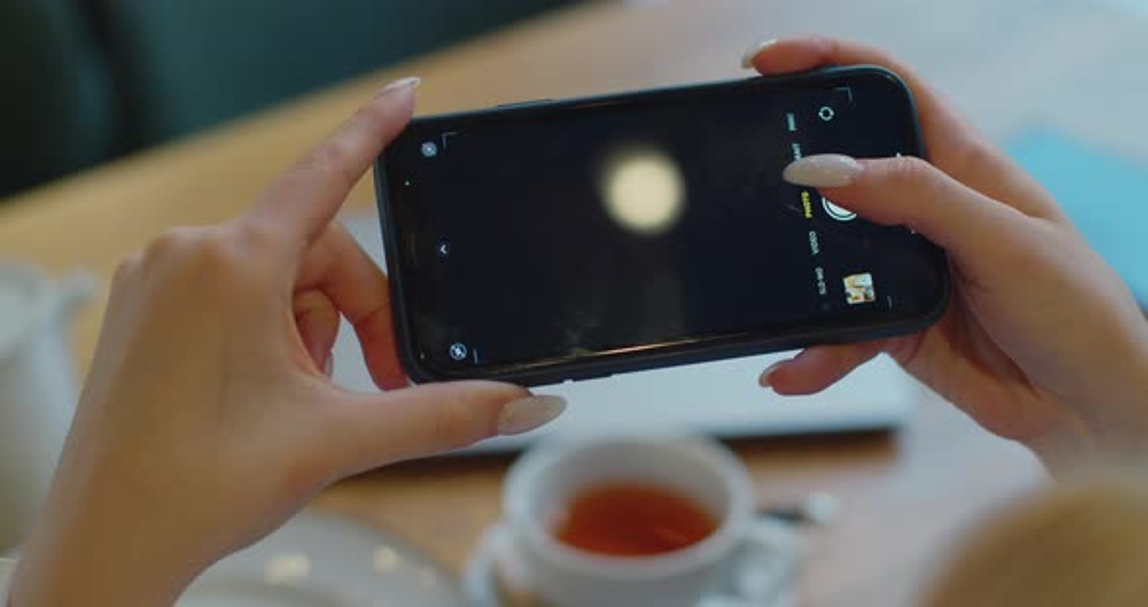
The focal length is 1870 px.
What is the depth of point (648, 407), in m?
0.643
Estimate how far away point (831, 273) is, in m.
0.502
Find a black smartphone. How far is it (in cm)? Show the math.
Position in the image: (645, 230)
Edge pixels: (388, 253), (932, 246)
Apparent size = sqrt((932 - 388)^2 + (253 - 246)^2) = 544 px
Physical size: about 14.7 cm
Distance from the camera = focal length * physical size / apparent size = 1870 * 14.7 / 544 = 50.5 cm
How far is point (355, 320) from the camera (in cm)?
51.5
